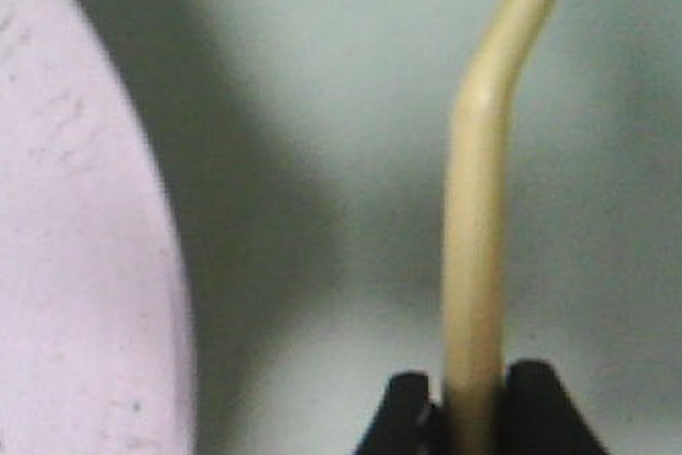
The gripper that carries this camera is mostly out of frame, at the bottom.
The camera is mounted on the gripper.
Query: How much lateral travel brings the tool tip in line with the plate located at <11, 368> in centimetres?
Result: left 7.8
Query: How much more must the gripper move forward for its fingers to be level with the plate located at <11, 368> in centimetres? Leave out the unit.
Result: 4.4
